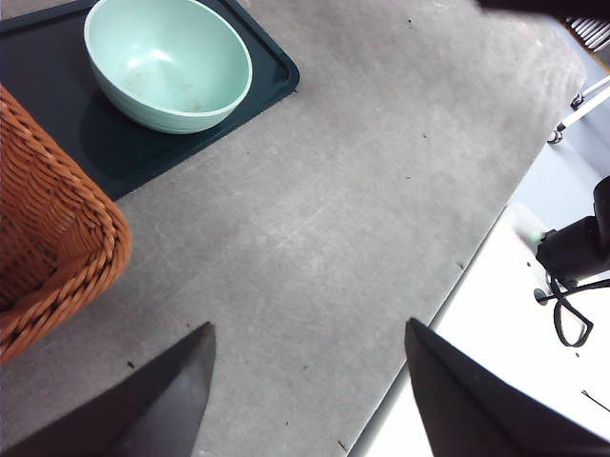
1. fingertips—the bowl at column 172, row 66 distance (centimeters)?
I estimate 33.5 cm.
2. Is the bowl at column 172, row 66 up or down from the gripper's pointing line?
Shift up.
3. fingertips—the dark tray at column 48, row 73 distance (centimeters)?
I estimate 32.8 cm.
